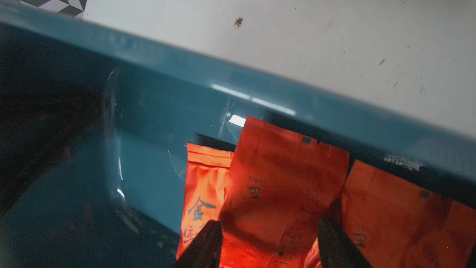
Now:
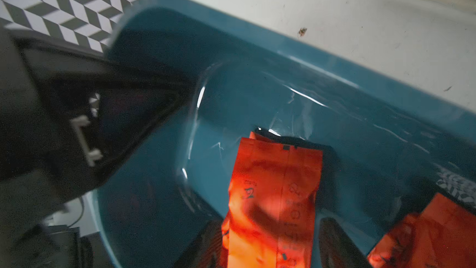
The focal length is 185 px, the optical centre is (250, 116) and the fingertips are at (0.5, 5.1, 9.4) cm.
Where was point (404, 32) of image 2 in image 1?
[335, 7]
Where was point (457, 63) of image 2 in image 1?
[387, 34]
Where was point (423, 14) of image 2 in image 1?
out of view
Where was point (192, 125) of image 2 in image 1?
[113, 141]
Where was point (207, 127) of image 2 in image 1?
[134, 142]
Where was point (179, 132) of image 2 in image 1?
[99, 151]
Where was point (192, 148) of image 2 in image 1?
[122, 166]
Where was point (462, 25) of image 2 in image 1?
out of view
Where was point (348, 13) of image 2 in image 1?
out of view
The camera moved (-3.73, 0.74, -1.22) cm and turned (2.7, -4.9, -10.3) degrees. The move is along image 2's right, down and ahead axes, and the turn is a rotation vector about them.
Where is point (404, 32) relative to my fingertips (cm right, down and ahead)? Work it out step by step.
Same point in image 1: (335, 7)
Lens distortion: small
Corrected for the turn = (335, 7) rotated by (-2.7, 4.9, 10.3) degrees = (371, 32)
Disparity in x = 371 - 404 = -33 px
Pixels from centre = 371 - 250 = 121 px
Depth = (focal length × move right - pixels from centre × move ahead) / disparity = (185 × (-3.73) - 121 × (-1.22)) / (-33) = (-690.05 - (-147.62)) / (-33) = -542.43 / (-33) = 16.4 cm
Right of the camera ≈ 13.6 cm
Down from the camera ≈ -7.0 cm
From the fingertips = (right, down, depth) - fingertips = (13.6, -7.0, 16.4) - (0.5, 5.1, 9.4) = (13.1, -12.1, 7.0) cm
Is that point where the fingertips would close? no
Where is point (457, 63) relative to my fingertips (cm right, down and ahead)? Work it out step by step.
Same point in image 1: (387, 34)
Lens distortion: small
Corrected for the turn = (387, 34) rotated by (-2.7, 4.9, 10.3) degrees = (423, 67)
Disparity in x = 423 - 457 = -34 px
Pixels from centre = 423 - 250 = 173 px
Depth = (focal length × move right - pixels from centre × move ahead) / disparity = (185 × (-3.73) - 173 × (-1.22)) / (-34) = (-690.05 - (-211.06)) / (-34) = -478.99 / (-34) = 14.1 cm
Right of the camera ≈ 15.8 cm
Down from the camera ≈ -3.8 cm
From the fingertips = (right, down, depth) - fingertips = (15.8, -3.8, 14.1) - (0.5, 5.1, 9.4) = (15.3, -8.9, 4.7) cm
Is that point where the fingertips would close? no
